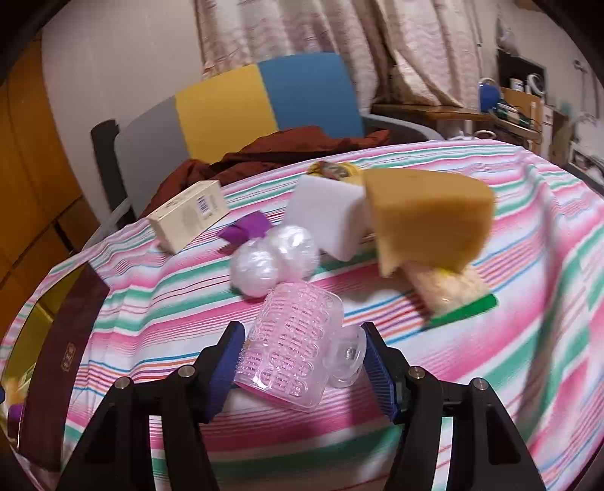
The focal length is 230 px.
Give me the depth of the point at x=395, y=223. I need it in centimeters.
I'd estimate 11.0 centimeters.
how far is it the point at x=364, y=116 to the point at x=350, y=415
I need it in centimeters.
roughly 105.9 centimeters
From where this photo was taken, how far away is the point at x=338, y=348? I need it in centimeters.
10.9 centimeters.
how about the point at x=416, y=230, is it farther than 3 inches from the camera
Yes.
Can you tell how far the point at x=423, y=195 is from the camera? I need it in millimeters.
It's roughly 96 millimeters from the lens.
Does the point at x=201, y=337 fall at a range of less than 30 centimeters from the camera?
Yes.
